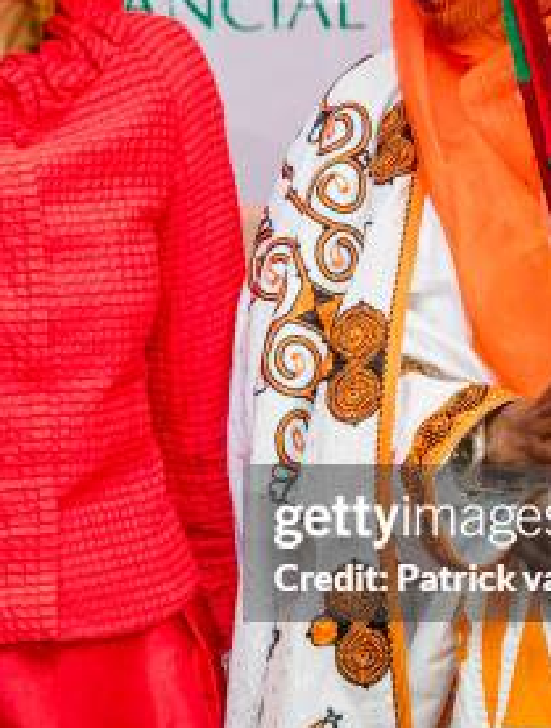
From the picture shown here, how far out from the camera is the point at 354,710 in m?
2.38

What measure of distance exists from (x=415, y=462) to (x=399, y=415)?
0.25 feet

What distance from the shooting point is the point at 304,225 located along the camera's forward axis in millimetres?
2464

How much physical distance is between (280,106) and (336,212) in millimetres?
1622

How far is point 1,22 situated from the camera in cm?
236

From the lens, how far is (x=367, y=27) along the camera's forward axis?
4.07m

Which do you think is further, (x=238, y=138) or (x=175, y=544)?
(x=238, y=138)

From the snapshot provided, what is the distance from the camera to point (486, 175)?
7.89 feet

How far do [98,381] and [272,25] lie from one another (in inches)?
74.4

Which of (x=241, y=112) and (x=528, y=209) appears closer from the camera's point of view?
(x=528, y=209)

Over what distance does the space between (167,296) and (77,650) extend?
0.45m

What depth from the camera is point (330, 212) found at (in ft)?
8.09

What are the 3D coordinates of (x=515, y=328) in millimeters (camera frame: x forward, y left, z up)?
(2342, -275, 41)

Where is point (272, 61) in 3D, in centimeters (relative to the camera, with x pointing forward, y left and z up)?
(406, 1, 60)

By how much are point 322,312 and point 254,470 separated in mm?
204

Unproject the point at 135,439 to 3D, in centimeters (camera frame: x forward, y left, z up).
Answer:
(237, 16, -9)

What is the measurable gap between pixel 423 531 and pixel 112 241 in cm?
48

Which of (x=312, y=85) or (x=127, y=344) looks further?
(x=312, y=85)

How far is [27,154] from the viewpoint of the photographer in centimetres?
227

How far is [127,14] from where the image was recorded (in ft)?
8.01

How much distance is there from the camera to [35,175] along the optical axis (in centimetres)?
226
